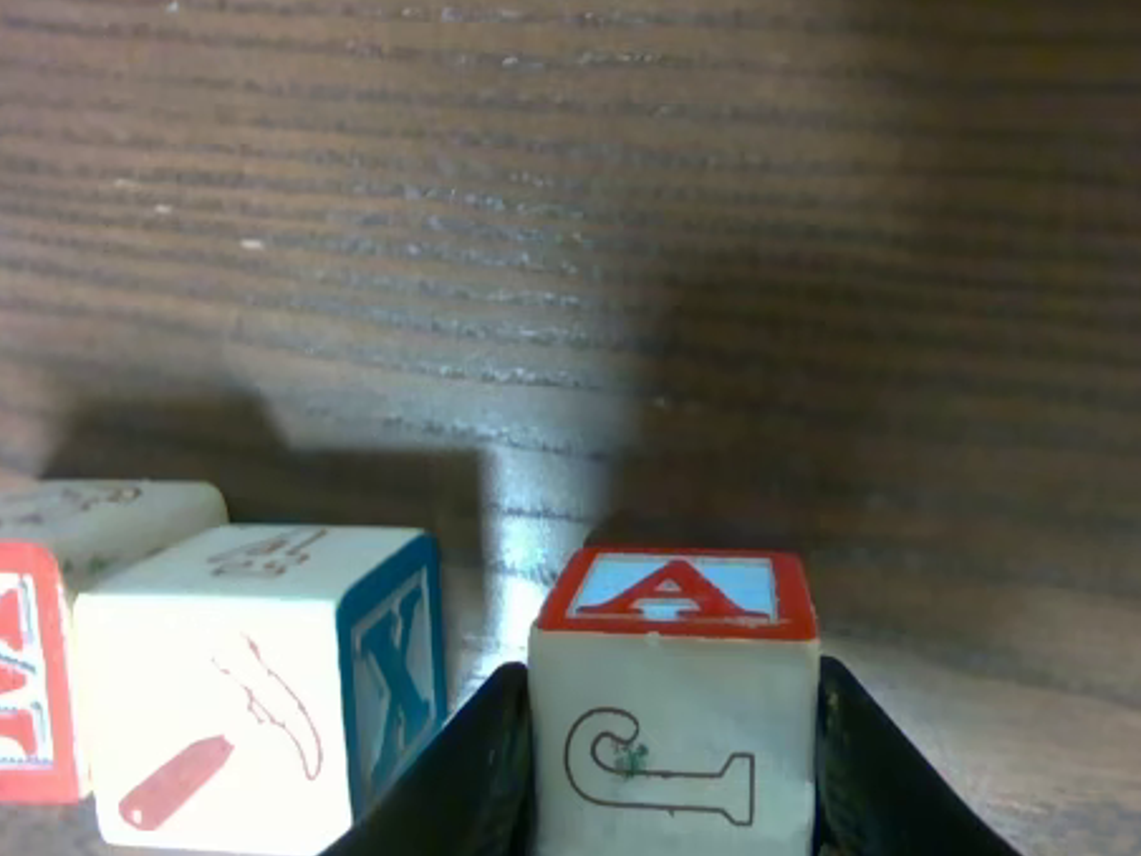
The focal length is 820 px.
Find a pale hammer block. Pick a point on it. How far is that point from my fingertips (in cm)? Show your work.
Where the fingertips would meet: pixel (654, 734), depth ≈ 9.5 cm
Pale hammer block: pixel (672, 640), depth ≈ 8.1 cm
Forward = object depth - fingertip depth = 8.1 - 9.5 = -1.4 cm
Right of the fingertips ≈ 0.2 cm
Down from the fingertips ≈ -1.4 cm
Distance = √(forward² + right² + down²) = √((-1.4)² + 0.2² + (-1.4)²) = 2.0 cm
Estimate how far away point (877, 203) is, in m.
0.102
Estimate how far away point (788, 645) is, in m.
0.081
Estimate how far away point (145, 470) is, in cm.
11.7
